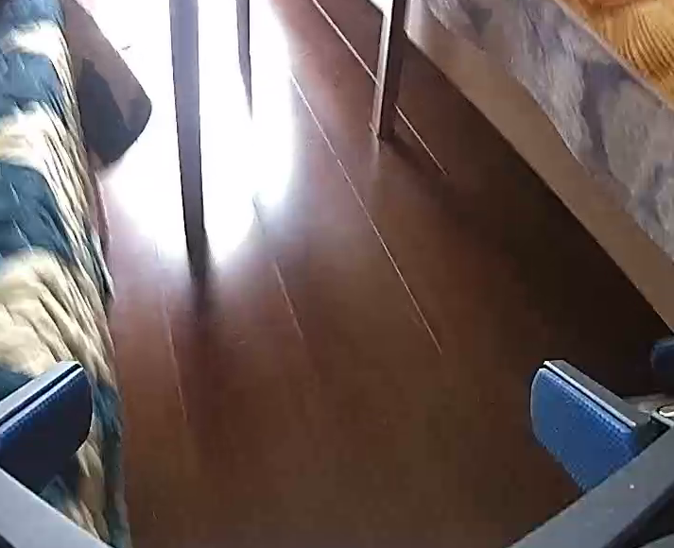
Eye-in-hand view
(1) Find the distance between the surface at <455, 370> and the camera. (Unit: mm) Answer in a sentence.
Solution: Measured from the camera, the surface at <455, 370> is 756 mm away.
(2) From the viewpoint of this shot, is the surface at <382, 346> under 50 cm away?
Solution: No.
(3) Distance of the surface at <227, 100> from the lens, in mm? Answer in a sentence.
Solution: Looking through the camera, the surface at <227, 100> is about 1152 mm away.
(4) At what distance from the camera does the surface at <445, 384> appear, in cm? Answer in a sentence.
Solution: The range from the camera to the surface at <445, 384> is 74.1 cm.
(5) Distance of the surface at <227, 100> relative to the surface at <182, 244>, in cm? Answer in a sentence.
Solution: A straight line from the surface at <182, 244> to the surface at <227, 100> would be 36.8 cm long.
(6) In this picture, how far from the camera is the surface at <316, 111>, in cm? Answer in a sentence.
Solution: The camera is separated from the surface at <316, 111> by 113.5 cm.
